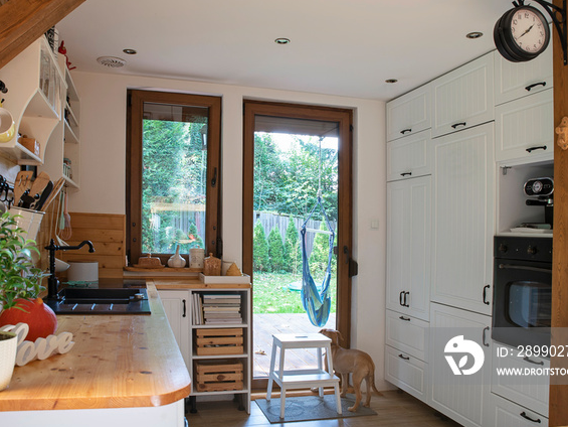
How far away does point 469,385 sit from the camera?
3251mm

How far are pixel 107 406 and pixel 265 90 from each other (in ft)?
10.7

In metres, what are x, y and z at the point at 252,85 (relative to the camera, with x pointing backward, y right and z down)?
(-4.02, -0.24, -0.99)

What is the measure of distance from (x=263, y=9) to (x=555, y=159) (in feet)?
5.01

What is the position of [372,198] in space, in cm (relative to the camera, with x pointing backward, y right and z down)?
(-437, 73, -12)

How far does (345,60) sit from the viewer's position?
134 inches

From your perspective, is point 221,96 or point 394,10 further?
point 221,96

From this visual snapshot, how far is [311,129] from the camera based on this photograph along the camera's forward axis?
440 cm

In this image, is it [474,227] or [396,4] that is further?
[474,227]

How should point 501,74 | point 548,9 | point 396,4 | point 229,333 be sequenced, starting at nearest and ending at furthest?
point 548,9 < point 396,4 < point 501,74 < point 229,333

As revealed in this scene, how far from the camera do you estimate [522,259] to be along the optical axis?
2853mm

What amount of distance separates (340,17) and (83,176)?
7.00 ft

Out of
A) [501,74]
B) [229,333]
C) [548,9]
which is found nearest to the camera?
[548,9]

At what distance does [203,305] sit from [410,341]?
156 cm

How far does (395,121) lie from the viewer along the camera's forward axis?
14.0 feet

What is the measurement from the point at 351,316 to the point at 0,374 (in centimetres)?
347

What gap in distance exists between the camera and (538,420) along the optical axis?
2.74 m

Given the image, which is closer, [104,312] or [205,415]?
[104,312]

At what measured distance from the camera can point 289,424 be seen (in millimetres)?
3471

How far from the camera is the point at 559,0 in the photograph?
225 cm

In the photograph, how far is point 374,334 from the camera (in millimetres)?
4329

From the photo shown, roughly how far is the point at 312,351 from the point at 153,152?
86.8 inches

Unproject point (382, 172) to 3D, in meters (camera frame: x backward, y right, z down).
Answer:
(-4.40, 0.82, -0.34)
